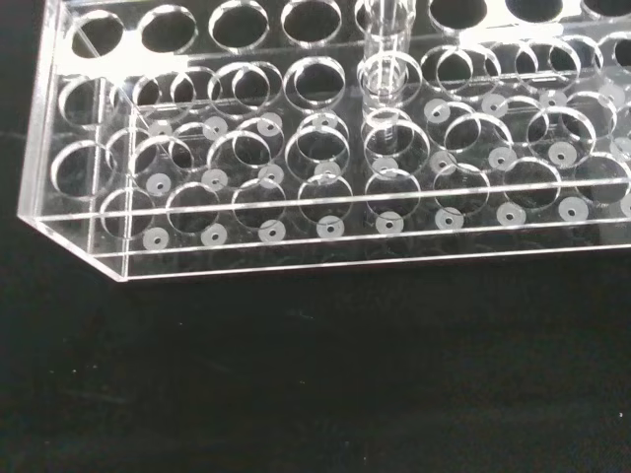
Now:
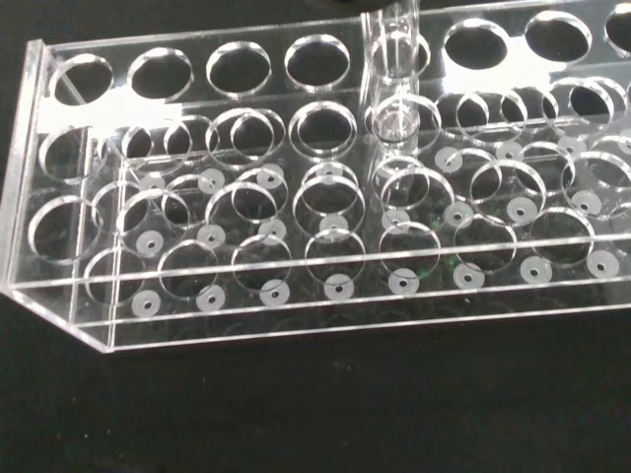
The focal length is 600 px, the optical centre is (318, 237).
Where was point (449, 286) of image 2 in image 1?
[431, 227]
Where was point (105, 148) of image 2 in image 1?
[117, 97]
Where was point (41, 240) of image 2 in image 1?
[62, 180]
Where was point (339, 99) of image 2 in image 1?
[331, 54]
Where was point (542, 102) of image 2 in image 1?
[517, 59]
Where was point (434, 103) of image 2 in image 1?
[418, 60]
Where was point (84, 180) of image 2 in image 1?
[98, 127]
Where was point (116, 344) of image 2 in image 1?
[130, 274]
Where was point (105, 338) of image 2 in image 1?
[119, 268]
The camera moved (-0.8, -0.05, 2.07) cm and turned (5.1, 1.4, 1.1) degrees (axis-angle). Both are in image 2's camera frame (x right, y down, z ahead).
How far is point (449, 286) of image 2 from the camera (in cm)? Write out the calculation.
Match in image 1: (431, 227)
Lens distortion: small
With the camera's turn undone = (431, 227) rotated by (-5.1, -1.4, -1.1) degrees = (416, 278)
Parallax in x = 416 − 449 = -33 px
Pixels from centre = 416 − 318 = 98 px
Depth = (focal length × move right − pixels from centre × move ahead) ÷ parallax = (600 × (-0.8) − 98 × 2.07) ÷ (-33) = (-480 − 202.86) ÷ (-33) = -682.86 ÷ (-33) = 20.7 cm
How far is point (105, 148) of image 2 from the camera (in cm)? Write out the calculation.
Match in image 1: (117, 97)
Lens distortion: small
With the camera's turn undone = (117, 97) rotated by (-5.1, -1.4, -1.1) degrees = (102, 155)
Parallax in y = 155 − 148 = 7 px, too small to triangulate
Depth ≈ 19.0 cm
